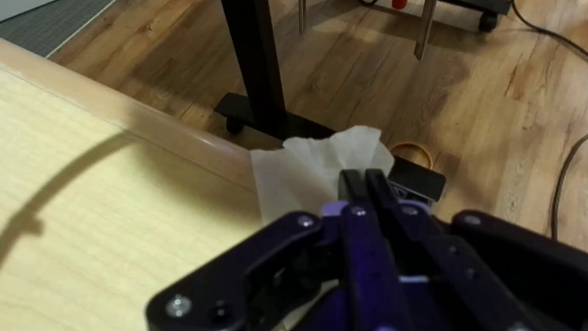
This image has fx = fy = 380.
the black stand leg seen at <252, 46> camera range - 79.1cm.
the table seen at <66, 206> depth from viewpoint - 19.3cm.
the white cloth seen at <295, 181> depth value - 17.9cm.
